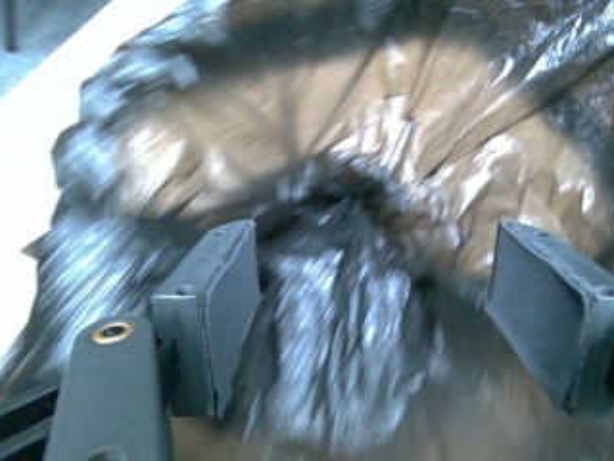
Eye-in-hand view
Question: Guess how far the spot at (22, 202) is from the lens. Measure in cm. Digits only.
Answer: 42.1

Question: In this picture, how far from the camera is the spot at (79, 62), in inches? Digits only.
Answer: 19.2

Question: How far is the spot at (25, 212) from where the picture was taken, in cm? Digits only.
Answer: 41.6

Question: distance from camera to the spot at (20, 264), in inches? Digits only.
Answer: 15.6

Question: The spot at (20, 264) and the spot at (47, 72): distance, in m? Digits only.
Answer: 0.224

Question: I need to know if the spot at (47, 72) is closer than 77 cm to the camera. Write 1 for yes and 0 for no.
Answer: 1

